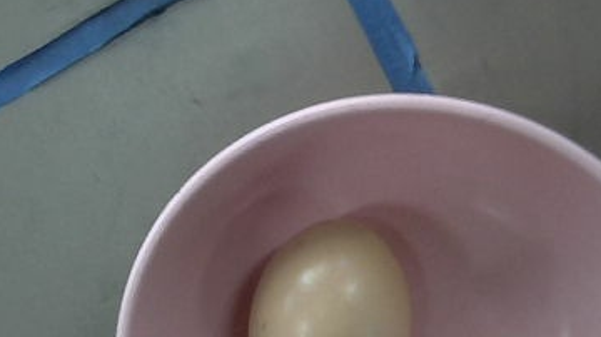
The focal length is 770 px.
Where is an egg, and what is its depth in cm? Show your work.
Position in the image: (329, 311)
Edge pixels: (249, 326), (409, 326)
Apparent span = 409 - 249 = 160 px
Actual span ≈ 4.3 cm
Distance = focal length × actual span / apparent span = 770 × 4.3 / 160 = 20.7 cm
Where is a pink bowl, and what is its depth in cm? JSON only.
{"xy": [563, 332], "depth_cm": 20.3}
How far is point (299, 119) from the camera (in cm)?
16.6
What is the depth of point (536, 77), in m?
0.210
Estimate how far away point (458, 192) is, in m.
0.202
